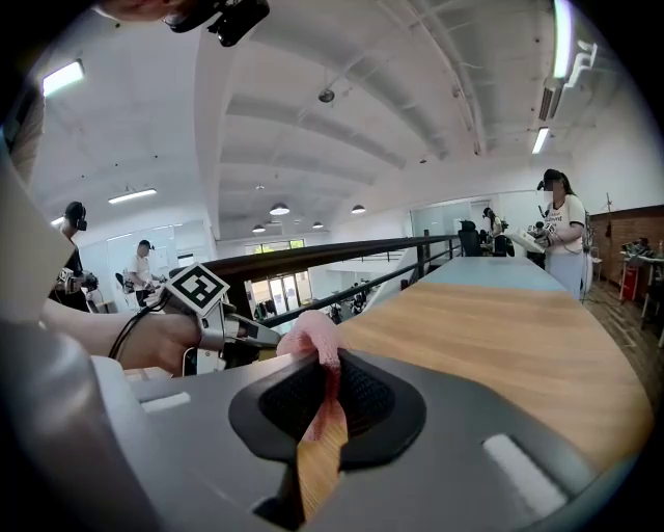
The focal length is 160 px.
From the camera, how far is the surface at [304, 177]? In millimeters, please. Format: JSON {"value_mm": 4959}
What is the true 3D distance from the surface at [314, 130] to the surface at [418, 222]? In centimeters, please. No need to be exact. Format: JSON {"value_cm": 537}
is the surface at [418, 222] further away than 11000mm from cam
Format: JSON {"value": false}
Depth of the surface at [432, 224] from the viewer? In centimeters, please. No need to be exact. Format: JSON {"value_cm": 573}
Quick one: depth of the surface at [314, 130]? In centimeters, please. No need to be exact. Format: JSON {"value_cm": 280}
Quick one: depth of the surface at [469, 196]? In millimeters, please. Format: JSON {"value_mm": 3851}
